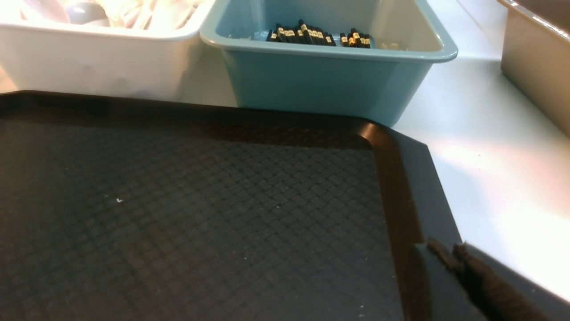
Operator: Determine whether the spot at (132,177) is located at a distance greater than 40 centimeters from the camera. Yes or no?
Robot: No.
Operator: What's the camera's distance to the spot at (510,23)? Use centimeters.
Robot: About 50.2 centimeters.
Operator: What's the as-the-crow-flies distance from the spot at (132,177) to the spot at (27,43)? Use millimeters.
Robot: About 168 millimeters.
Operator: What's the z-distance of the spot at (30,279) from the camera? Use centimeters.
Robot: About 25.7 centimeters.
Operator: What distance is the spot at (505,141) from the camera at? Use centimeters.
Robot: About 42.3 centimeters.
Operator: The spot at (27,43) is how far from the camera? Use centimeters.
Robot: About 37.3 centimeters.
